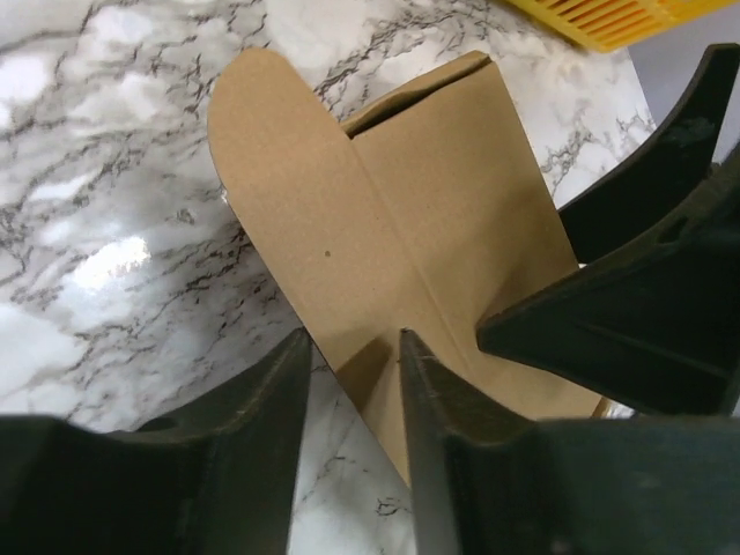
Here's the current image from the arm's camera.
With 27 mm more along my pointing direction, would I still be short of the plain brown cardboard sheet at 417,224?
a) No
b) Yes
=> b
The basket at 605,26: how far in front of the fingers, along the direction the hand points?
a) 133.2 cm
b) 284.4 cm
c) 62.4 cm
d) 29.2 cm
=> d
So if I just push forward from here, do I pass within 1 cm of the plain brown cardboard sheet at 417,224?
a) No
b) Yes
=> a
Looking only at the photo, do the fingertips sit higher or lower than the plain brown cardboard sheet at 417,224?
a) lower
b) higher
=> a
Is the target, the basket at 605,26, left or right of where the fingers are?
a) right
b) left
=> a
